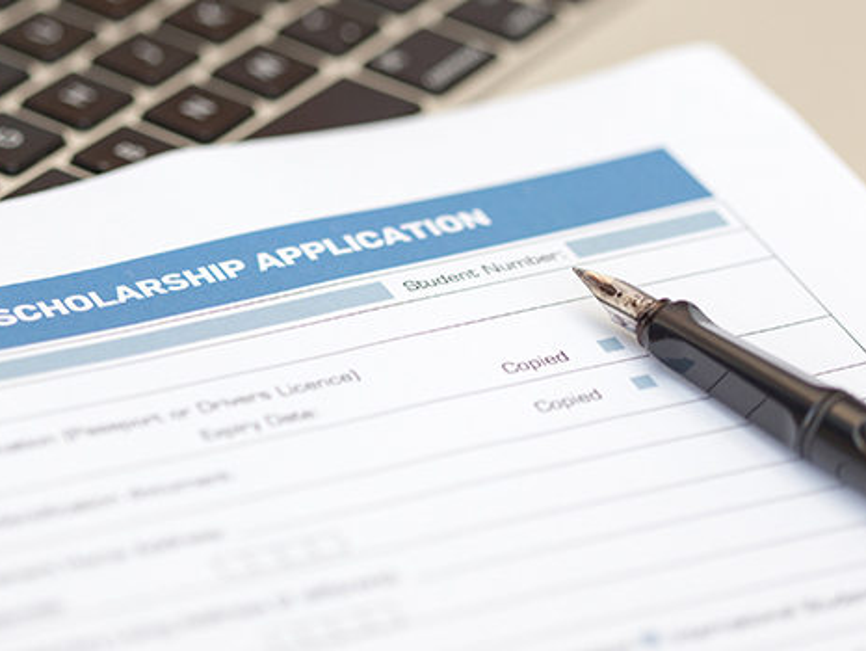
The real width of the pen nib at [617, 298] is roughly 0.6 centimeters.
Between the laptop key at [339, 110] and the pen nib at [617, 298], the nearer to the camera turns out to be the pen nib.
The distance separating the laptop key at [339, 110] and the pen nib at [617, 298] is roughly 10.5 centimeters.
